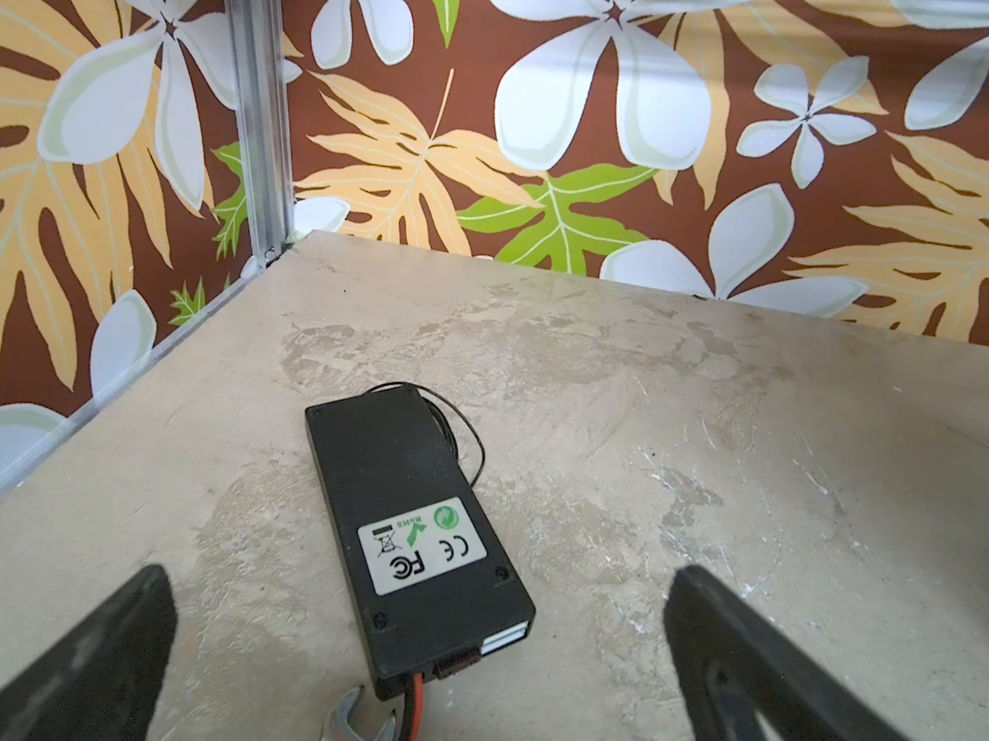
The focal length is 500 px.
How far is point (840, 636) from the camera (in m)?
0.223
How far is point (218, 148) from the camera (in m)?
0.479
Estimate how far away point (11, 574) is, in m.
0.227
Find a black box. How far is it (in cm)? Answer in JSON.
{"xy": [437, 592], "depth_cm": 20.4}
